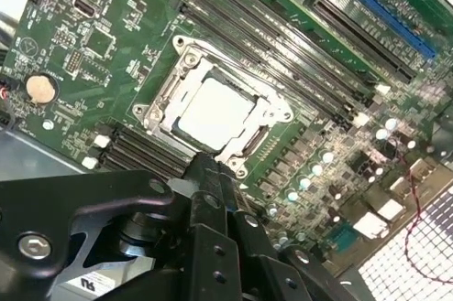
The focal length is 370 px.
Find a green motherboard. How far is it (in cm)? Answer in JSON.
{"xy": [341, 69], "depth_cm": 24.9}
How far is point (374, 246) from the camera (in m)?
0.287
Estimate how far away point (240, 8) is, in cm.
23.1
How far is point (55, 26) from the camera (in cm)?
24.0
